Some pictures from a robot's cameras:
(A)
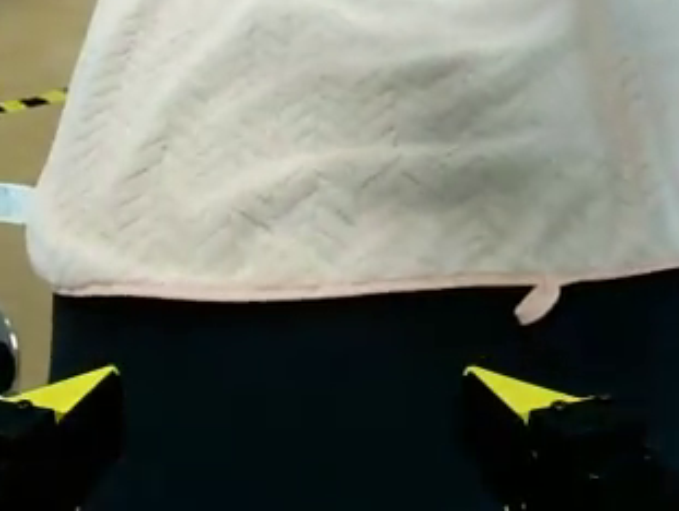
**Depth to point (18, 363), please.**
Approximately 94.1cm

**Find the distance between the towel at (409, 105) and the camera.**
Approximately 29.6cm

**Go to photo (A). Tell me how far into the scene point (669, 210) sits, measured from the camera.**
Approximately 28.0cm

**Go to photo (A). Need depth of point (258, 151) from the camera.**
Approximately 28.4cm

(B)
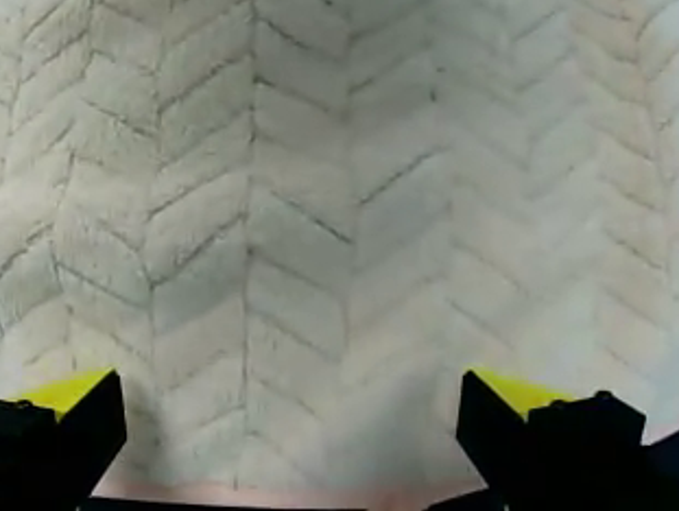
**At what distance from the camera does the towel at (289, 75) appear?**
Approximately 11.5cm

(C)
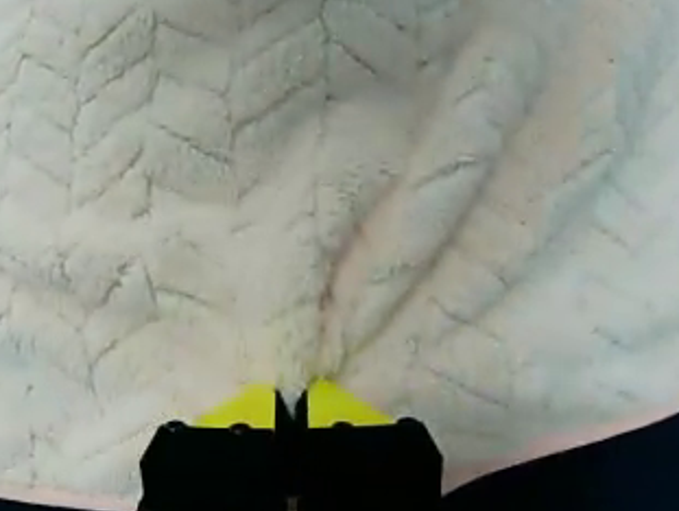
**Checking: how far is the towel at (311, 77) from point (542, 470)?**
Approximately 14.0cm

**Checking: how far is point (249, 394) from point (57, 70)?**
Approximately 11.2cm

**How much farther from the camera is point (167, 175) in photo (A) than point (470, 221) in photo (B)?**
15.9cm

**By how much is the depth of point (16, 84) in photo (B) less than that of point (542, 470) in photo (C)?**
2.0cm

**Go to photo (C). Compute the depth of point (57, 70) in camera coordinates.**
Approximately 11.4cm

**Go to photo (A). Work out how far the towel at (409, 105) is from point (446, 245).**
Approximately 9.8cm

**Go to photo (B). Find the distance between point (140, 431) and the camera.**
Approximately 11.1cm

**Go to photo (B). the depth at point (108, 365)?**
Approximately 11.0cm

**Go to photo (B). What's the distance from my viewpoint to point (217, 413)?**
Approximately 11.3cm

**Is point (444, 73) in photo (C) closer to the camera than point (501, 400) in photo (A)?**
No

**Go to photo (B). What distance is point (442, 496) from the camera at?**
Approximately 11.9cm

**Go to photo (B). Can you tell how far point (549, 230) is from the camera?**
Approximately 12.2cm

